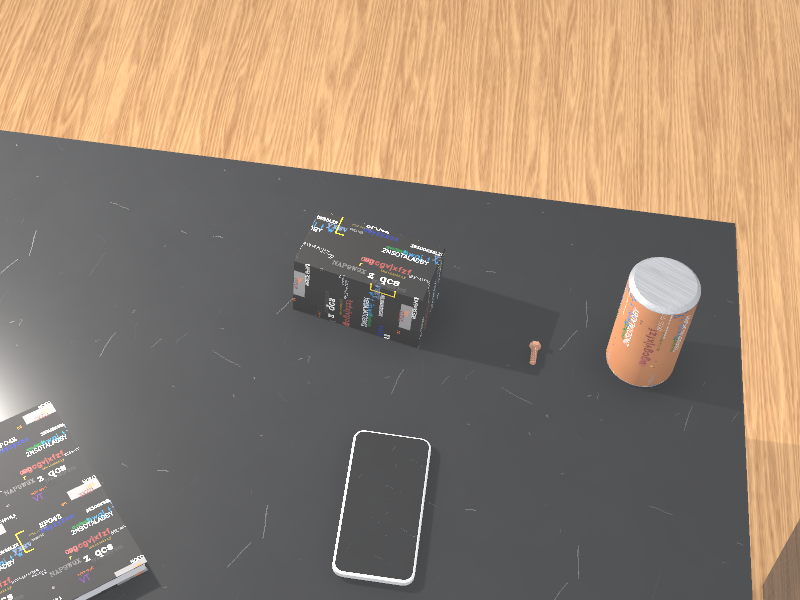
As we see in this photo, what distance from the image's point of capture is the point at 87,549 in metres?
1.276

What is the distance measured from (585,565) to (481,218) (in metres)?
0.403

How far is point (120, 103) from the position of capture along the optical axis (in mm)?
2691

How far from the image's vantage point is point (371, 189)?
5.158 ft

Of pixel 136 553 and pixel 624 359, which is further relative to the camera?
pixel 624 359

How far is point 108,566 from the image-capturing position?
4.160 feet

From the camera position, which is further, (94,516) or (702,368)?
(702,368)

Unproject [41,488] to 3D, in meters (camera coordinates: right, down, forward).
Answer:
(-0.310, 0.163, 1.309)

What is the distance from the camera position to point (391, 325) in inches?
56.53

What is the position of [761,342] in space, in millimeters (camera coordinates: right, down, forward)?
(589, 69, 2466)

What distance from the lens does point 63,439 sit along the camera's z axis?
1341 millimetres

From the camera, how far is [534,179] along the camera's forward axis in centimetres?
265.2

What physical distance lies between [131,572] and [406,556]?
0.234 meters

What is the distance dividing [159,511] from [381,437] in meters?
0.209

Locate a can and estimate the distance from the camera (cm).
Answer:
(652, 321), 136.0 cm

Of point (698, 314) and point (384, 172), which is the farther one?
point (384, 172)

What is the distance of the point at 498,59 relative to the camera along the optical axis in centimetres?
283.4

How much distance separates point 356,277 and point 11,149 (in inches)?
16.59
